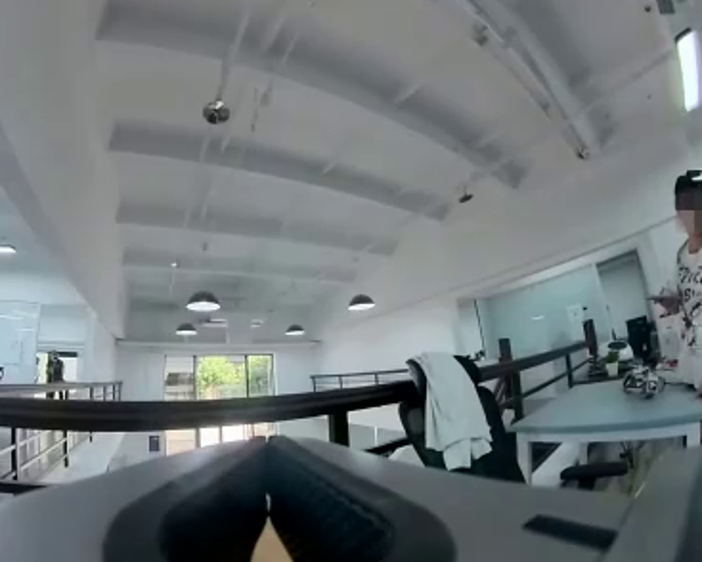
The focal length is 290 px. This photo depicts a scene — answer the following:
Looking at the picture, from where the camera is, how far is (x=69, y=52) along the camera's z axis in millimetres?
1004

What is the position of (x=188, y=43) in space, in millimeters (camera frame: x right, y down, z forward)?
(-1159, -1988, 1706)

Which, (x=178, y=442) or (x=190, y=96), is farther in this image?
(x=178, y=442)

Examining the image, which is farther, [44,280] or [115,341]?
[115,341]

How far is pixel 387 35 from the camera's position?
7.223 ft

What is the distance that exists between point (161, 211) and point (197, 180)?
3.397 feet

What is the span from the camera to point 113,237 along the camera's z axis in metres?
3.464

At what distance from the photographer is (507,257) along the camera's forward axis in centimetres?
483.9

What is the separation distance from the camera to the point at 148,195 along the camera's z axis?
345.2cm

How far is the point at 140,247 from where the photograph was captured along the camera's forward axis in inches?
169.96

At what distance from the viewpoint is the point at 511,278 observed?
16.162 ft

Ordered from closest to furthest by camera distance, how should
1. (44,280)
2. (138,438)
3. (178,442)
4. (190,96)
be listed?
(190,96)
(44,280)
(138,438)
(178,442)

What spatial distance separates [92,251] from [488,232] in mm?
5989

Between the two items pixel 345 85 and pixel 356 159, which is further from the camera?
pixel 356 159

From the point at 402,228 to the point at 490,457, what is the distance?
525.1 centimetres

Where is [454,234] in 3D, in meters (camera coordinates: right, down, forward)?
(1.938, -0.864, 5.520)

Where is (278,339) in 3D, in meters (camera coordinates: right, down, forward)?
(-1.552, 1.291, 6.099)

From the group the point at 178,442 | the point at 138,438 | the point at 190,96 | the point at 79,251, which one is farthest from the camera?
the point at 178,442

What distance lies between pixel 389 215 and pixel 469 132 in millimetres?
2051

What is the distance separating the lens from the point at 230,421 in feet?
2.350

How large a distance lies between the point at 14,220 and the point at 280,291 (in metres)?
5.182

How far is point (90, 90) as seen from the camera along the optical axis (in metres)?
1.568

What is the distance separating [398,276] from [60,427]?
5.952m
